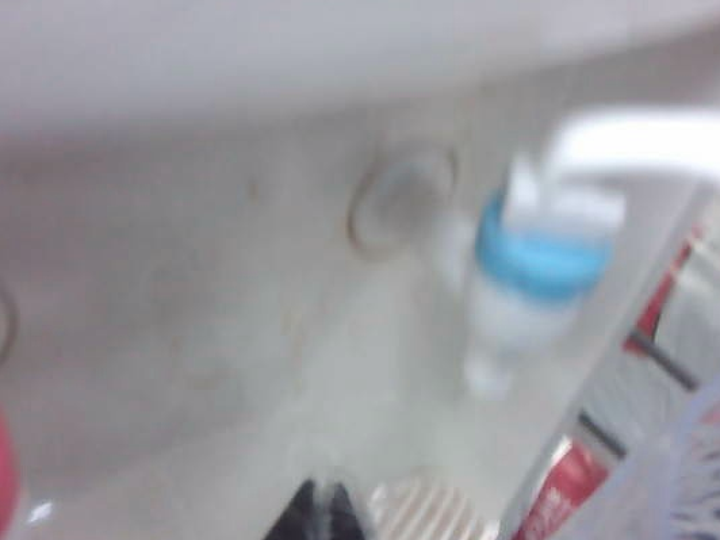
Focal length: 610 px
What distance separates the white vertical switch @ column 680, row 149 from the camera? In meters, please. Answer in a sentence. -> From where the picture was taken, the white vertical switch @ column 680, row 149 is about 0.093 m away.
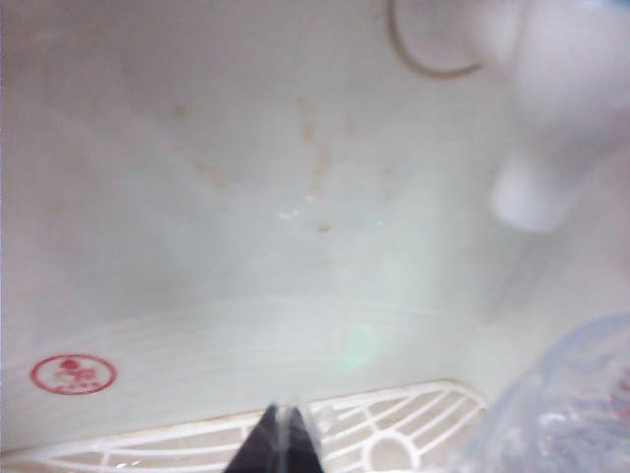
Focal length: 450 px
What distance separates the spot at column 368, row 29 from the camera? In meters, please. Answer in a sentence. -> From where the picture was taken, the spot at column 368, row 29 is about 0.090 m away.
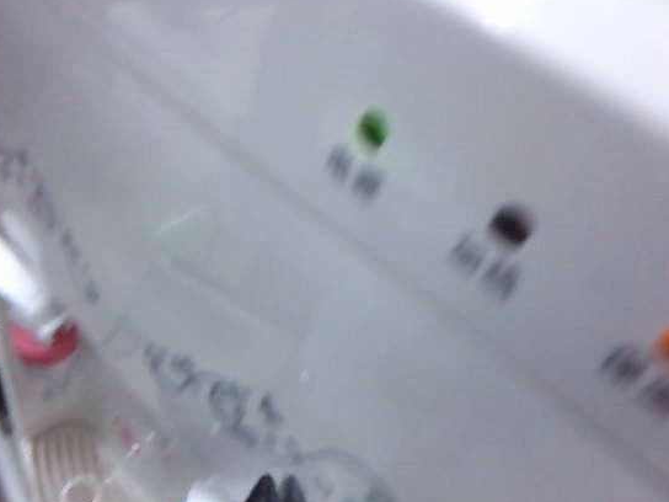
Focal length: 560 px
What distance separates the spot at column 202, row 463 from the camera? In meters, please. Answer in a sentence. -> From where the picture was taken, the spot at column 202, row 463 is about 0.164 m away.
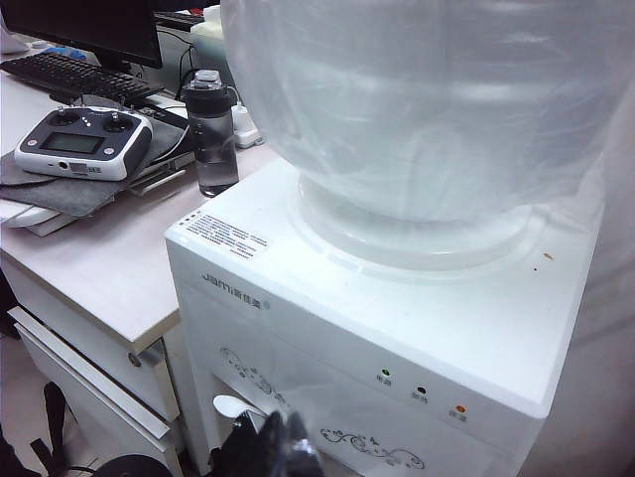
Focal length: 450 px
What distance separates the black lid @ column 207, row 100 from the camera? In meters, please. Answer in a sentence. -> From where the picture was taken, the black lid @ column 207, row 100 is about 0.696 m away.
